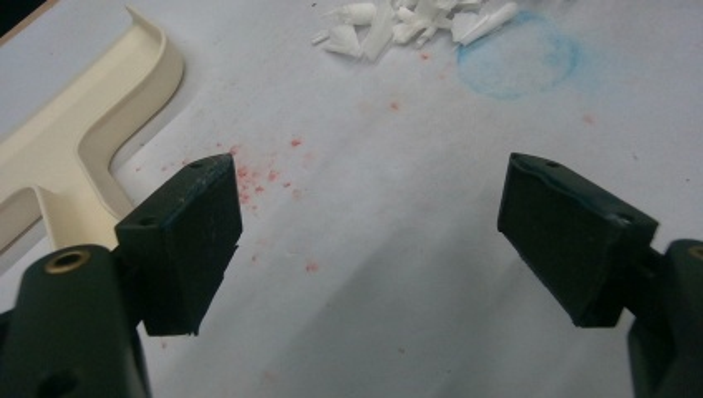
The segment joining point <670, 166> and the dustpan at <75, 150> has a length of 23.6 cm.
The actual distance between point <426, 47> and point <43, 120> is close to 24.3 cm.
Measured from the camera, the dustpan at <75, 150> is 16.8 cm away.
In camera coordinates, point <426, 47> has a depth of 16.1 cm.
